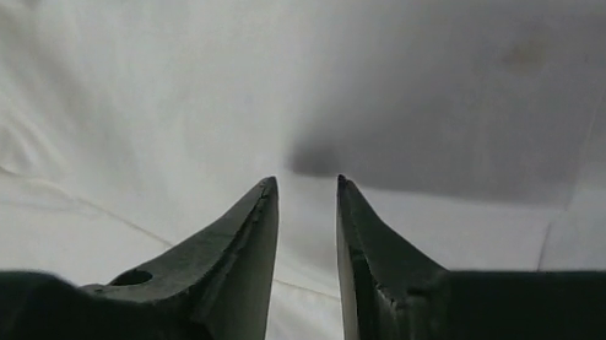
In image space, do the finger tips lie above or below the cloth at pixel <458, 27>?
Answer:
Below.
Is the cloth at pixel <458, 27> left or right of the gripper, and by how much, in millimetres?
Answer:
Right: 40 mm.
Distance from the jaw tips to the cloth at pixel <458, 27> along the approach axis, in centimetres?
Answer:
1.9 cm.
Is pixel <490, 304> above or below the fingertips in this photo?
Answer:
Below.
